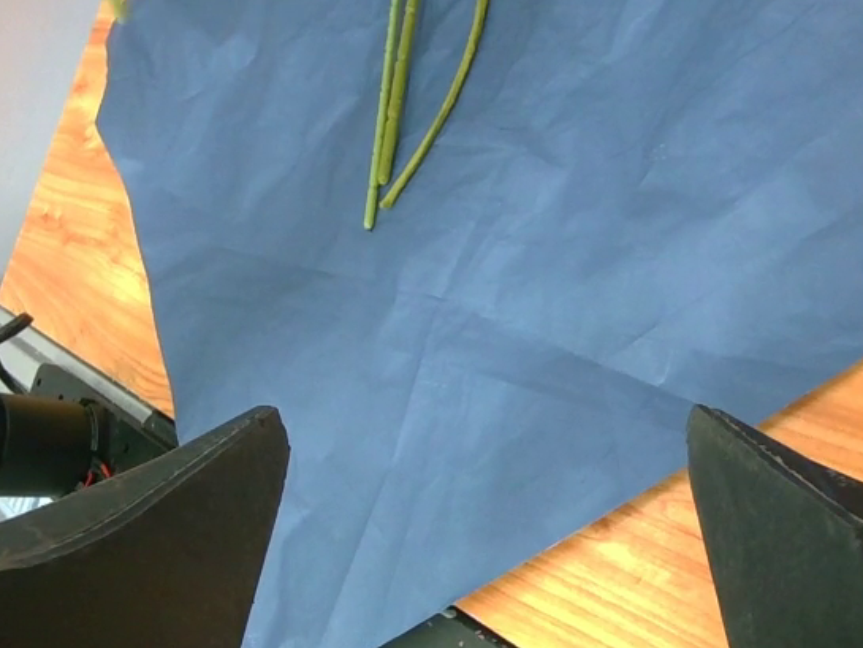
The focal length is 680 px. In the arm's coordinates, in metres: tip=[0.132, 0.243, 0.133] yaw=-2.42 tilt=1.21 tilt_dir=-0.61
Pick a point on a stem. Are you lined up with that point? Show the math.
Stem: pixel (407, 171)
Where the gripper would land, going straight down: (651, 463)
Gap right in the picture ≈ -0.117 m
Gap up in the picture ≈ 0.153 m
Picture right, in the arm's axes = (cos(yaw), sin(yaw)) = (cos(-2.42), sin(-2.42)) = (-0.751, -0.661)
Picture up, in the arm's axes = (-sin(yaw), cos(yaw)) = (0.661, -0.751)
Move = gap right * picture right + gap up * picture up = -0.117 * (-0.751, -0.661) + 0.153 * (0.661, -0.751) = (0.189, -0.038) m
New position = tip + move = (0.132, 0.243) + (0.189, -0.038) = (0.321, 0.205) m
Length of the move = sqrt(0.189^2 + (-0.038)^2) = 0.193 m
Lined up (within 0.02 m)? 0.193 >= 0.02, so no
